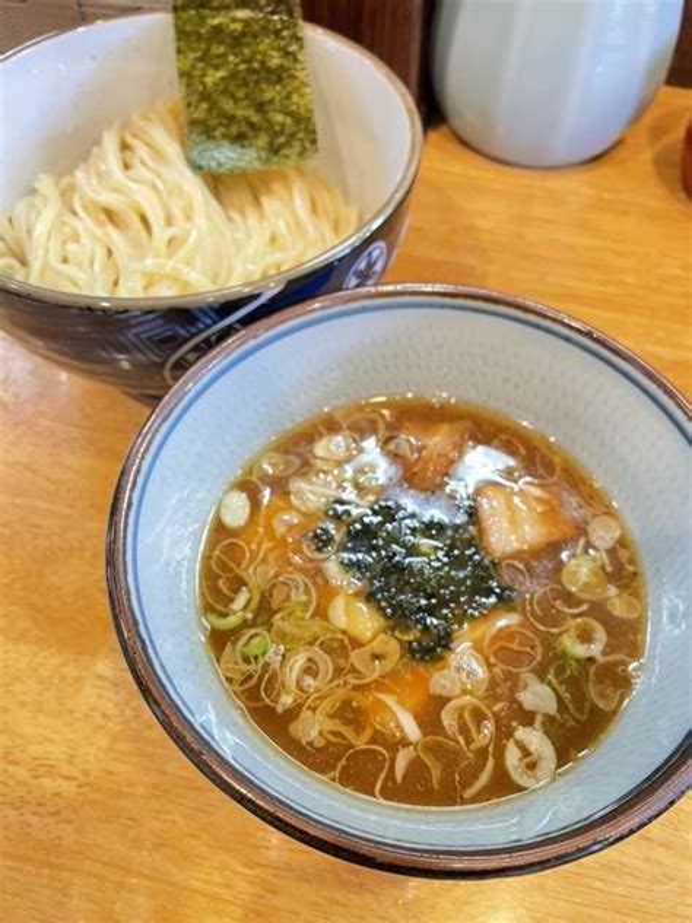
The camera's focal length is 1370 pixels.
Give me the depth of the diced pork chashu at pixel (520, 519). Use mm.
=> 369 millimeters.
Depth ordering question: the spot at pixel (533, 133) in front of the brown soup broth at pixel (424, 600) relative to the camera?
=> No.
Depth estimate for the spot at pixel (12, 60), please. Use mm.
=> 416 millimeters.
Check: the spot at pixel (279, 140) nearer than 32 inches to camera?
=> Yes.
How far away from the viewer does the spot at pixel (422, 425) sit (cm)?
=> 38.8 centimeters.
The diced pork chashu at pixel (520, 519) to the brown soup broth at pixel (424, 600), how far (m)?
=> 0.037 meters.
